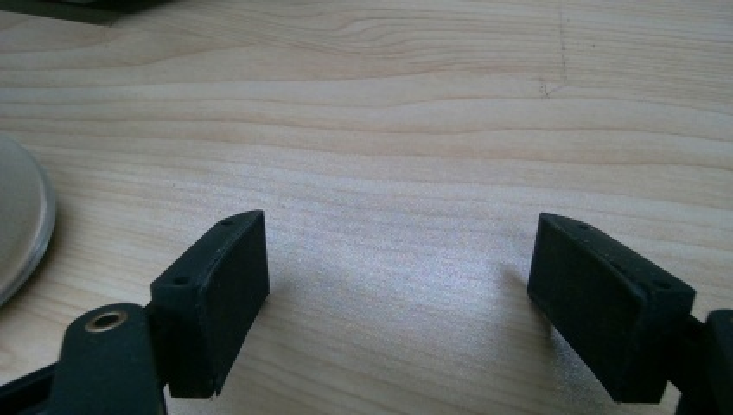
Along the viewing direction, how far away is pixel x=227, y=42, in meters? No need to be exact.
0.14 m
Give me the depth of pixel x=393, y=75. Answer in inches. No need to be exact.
5 in
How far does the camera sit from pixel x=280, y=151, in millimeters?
114 mm
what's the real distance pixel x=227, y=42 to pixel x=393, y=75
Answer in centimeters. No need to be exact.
7 cm
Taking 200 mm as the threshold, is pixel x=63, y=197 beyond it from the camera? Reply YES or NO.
NO
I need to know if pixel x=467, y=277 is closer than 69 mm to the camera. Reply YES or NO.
NO
